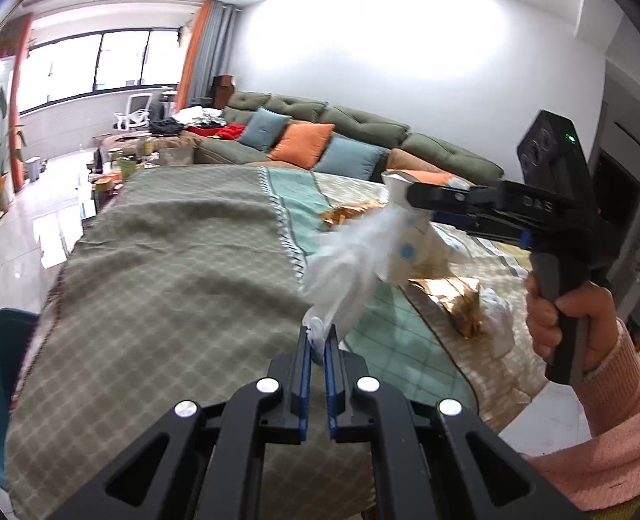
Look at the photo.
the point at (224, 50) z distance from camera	2.537 m
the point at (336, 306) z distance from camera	0.128 m
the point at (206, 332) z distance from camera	0.141 m
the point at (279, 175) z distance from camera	0.391 m
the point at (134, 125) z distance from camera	2.590 m
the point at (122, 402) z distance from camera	0.087 m
